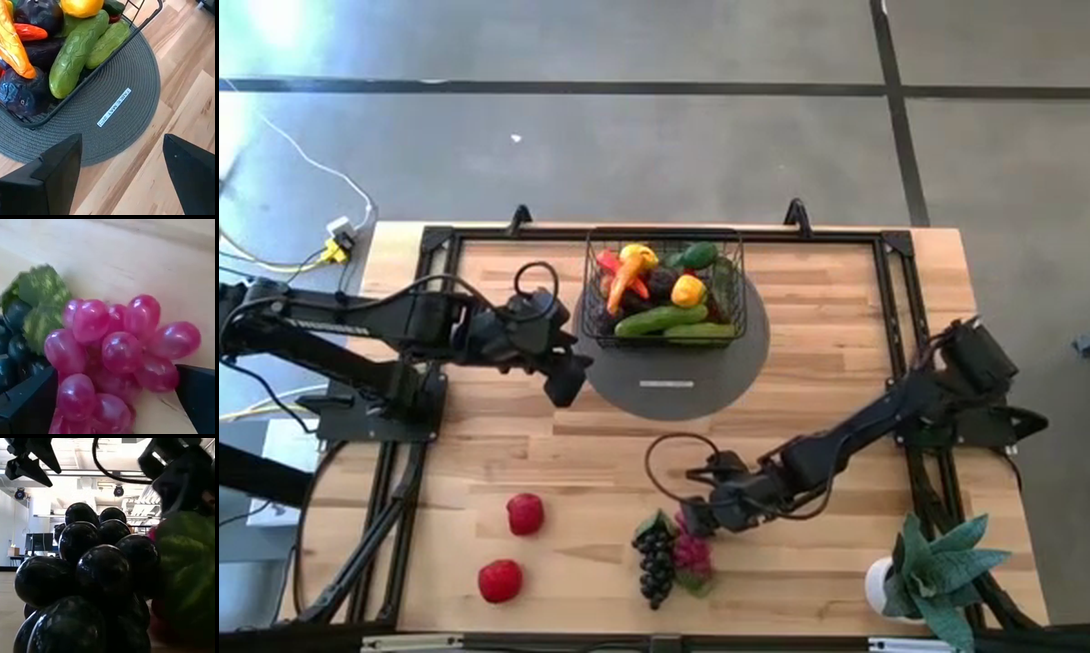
What's the z-distance of the pink grapes at <112, 360> from the camera? [inches] 3.7 in
The gripper should point straight at the pink grapes at <112, 360>. How far must it move in each in-plane direction? [inches] Left by 0.1 in and up by 0.5 in
